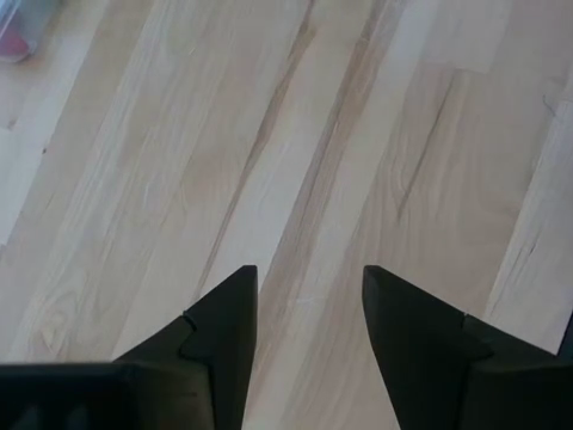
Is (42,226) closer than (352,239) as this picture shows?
No

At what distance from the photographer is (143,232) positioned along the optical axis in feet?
1.00

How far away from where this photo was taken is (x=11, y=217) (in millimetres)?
339

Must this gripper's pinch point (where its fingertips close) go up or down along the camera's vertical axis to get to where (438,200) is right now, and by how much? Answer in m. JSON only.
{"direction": "up", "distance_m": 0.030}

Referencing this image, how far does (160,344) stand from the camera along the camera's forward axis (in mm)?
63

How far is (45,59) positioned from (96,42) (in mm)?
55

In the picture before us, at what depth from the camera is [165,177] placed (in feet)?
1.01

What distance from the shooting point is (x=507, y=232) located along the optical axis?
24.8 centimetres

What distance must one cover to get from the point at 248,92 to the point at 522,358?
0.916 feet

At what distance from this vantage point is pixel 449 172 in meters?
0.26

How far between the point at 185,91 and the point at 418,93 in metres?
0.18

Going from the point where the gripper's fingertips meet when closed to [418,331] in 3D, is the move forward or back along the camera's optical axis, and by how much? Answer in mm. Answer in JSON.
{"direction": "back", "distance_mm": 36}

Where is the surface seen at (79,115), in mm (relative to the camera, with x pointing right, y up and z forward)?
(-184, 89, 338)

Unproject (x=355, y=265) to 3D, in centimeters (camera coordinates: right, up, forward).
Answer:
(4.7, -3.5, 26.6)

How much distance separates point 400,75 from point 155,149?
198 mm

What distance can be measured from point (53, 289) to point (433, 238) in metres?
0.30

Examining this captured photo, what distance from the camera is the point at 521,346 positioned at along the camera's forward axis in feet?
0.20

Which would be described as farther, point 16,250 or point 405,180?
point 16,250

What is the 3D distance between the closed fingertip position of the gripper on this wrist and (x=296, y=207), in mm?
174

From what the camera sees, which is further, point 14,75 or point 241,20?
point 14,75

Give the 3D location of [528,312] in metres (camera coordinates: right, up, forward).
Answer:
(0.149, -0.060, 0.239)

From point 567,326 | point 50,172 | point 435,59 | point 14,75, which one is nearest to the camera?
point 567,326

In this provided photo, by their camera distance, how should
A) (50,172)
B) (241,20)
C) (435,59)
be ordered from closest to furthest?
(435,59) < (241,20) < (50,172)

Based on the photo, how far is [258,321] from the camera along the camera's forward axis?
27.5 centimetres

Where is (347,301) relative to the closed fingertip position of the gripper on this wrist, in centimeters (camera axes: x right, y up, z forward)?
(3.4, -3.9, 15.4)

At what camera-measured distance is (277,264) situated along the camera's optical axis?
0.28m
